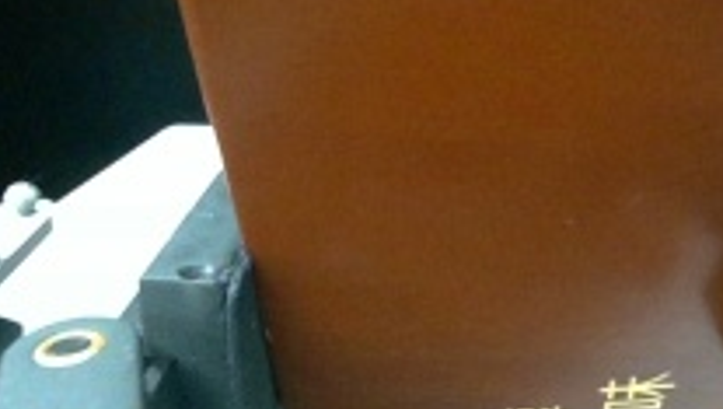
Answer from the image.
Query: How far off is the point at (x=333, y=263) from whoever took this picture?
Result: 7.8 centimetres or so.
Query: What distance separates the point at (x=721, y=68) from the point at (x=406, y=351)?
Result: Looks like 4.5 centimetres.
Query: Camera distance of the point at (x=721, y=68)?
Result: Its depth is about 6.3 centimetres.
